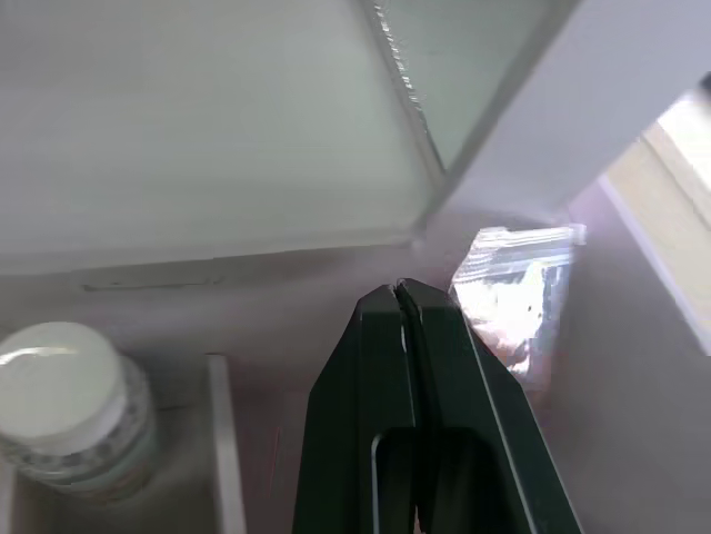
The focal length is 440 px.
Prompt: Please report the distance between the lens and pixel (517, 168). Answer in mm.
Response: approx. 105 millimetres

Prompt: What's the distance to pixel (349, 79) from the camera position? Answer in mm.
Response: approx. 156 millimetres

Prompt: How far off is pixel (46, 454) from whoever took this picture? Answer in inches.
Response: approx. 3.4 inches

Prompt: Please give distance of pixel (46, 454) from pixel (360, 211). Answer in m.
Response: approx. 0.088 metres

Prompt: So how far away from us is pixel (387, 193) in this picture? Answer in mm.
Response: approx. 124 millimetres

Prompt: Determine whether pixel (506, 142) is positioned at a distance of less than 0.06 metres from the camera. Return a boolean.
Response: false

